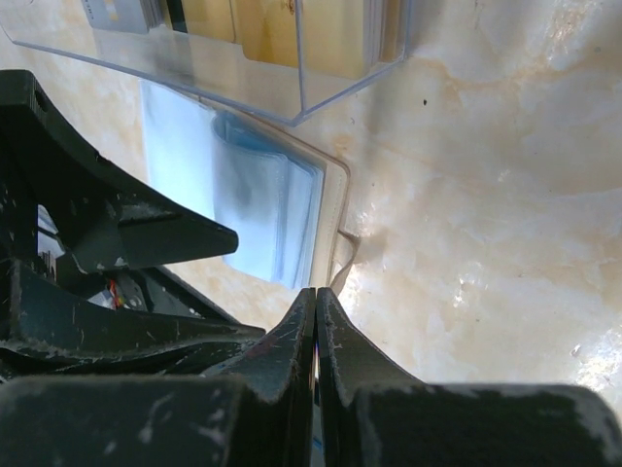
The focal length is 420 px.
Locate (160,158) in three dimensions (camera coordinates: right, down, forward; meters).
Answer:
(-0.108, -0.055, 0.309)

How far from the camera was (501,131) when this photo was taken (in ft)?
0.479

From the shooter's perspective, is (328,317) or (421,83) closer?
(328,317)

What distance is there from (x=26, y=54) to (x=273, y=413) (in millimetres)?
446

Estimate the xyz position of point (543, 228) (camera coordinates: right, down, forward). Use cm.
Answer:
(8.7, -0.2, 15.3)

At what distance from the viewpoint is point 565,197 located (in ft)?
0.469

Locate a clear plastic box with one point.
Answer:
(305,68)

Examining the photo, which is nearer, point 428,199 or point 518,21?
point 518,21

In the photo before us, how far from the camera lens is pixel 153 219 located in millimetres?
194

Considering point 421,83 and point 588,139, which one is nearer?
point 588,139

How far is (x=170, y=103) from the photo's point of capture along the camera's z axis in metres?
0.266

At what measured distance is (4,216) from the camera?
135 mm

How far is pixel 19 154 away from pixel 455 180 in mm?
162

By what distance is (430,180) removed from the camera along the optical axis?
0.175m

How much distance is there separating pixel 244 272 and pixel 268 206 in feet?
0.309

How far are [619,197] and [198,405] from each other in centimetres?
15.0

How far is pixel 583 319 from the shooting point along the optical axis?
16.1cm

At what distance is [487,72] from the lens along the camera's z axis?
0.457ft
